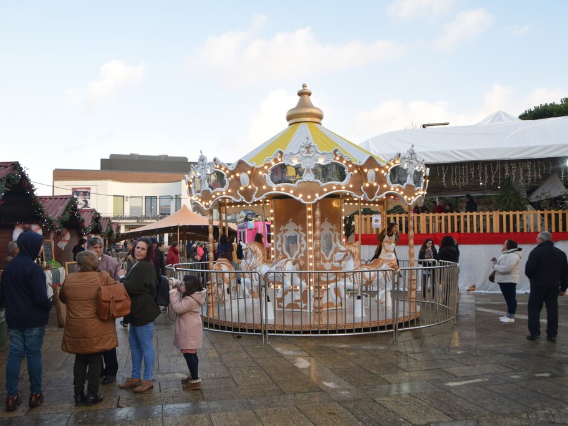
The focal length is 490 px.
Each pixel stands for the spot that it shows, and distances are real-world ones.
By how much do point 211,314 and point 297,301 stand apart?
70.2 inches

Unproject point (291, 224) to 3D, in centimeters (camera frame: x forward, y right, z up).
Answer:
(1052, 16, -24)

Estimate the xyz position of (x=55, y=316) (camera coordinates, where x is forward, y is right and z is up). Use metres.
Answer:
(10.93, -5.15, -2.34)

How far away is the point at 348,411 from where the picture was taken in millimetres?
4789

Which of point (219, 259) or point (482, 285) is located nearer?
point (219, 259)

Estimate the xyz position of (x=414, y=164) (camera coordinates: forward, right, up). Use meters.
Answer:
(9.79, 2.59, 0.95)

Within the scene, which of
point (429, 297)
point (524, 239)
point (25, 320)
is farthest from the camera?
point (524, 239)

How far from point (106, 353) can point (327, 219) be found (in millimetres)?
5864

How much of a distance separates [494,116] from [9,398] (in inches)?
806

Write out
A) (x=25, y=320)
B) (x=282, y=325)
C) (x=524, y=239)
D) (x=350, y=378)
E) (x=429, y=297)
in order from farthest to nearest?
(x=524, y=239) → (x=429, y=297) → (x=282, y=325) → (x=350, y=378) → (x=25, y=320)

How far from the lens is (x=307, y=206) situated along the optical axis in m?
9.95

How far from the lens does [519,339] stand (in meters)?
7.95

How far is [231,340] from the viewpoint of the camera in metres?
7.93

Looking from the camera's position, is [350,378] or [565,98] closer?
[350,378]

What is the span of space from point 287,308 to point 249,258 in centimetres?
136

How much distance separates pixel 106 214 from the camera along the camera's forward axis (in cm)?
5547

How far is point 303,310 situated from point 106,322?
5284mm

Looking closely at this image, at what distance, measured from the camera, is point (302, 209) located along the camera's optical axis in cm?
1044

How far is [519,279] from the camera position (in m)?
9.52

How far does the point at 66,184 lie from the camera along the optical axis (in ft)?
180

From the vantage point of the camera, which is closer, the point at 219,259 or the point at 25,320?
the point at 25,320

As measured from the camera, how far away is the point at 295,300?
9932 mm

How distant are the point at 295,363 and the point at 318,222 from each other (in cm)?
303
